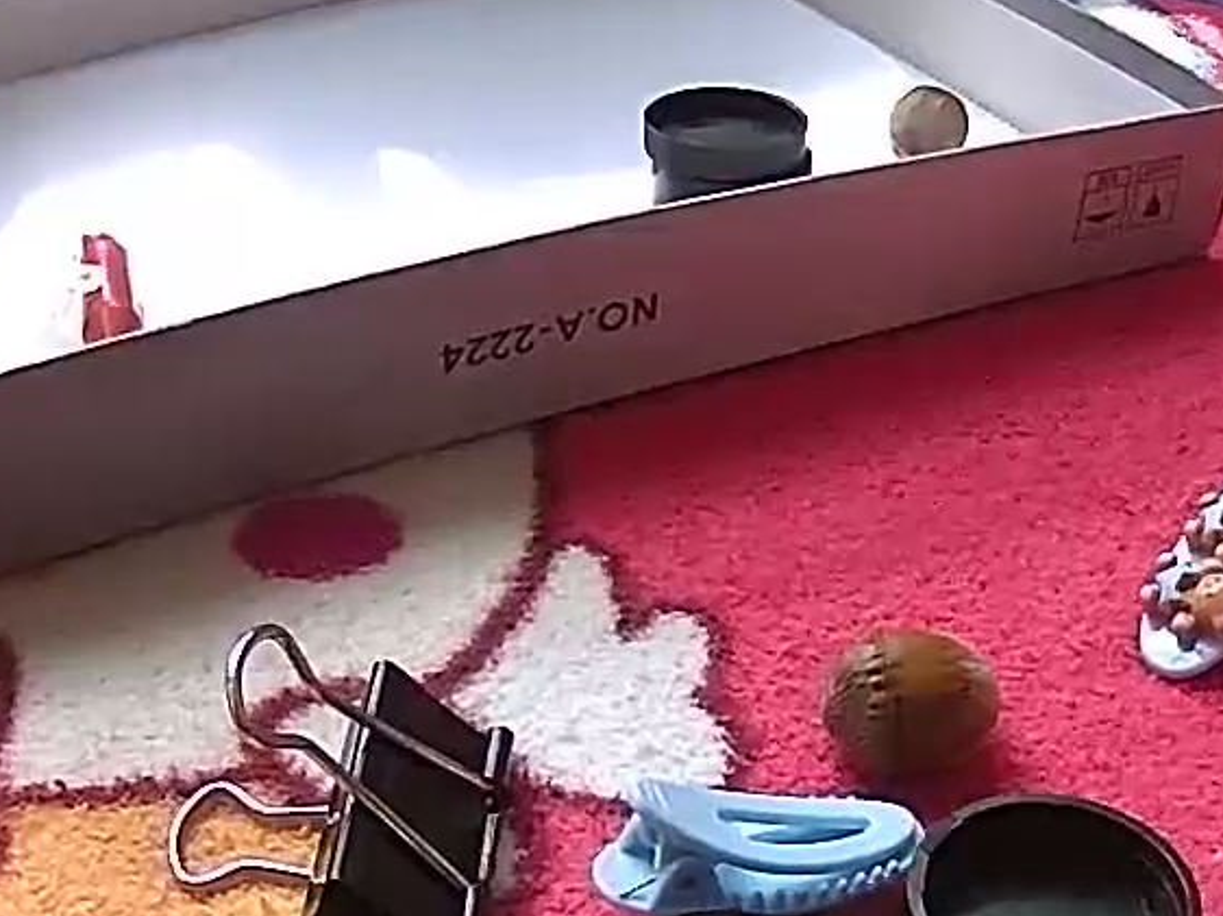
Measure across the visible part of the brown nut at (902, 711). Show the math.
Physical size ≈ 2.3 cm
Endpoints: (835, 756), (984, 657)
Size in pixels = √((984 − 835)² + (756 − 657)²) = 179 px
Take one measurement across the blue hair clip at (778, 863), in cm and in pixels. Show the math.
Physical size ≈ 3.4 cm
Endpoints: (610, 844), (904, 878)
Size in pixels = √((904 − 610)² + (878 − 844)²) = 296 px
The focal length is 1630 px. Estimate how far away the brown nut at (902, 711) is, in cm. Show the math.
Depth = focal length × physical size / size in pixels = 1630 × 2.3 / 179 = 20.9 cm
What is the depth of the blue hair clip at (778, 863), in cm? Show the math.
Depth = focal length × physical size / size in pixels = 1630 × 3.4 / 296 = 18.7 cm
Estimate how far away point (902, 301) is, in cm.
28.7
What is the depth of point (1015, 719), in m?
0.218
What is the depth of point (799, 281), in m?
0.272
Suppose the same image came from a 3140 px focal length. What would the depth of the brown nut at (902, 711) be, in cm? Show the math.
Depth = focal length × physical size / size in pixels = 3140 × 2.3 / 179 = 40.3 cm
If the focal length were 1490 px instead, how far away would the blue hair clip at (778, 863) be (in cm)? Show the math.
Depth = focal length × physical size / size in pixels = 1490 × 3.4 / 296 = 17.1 cm
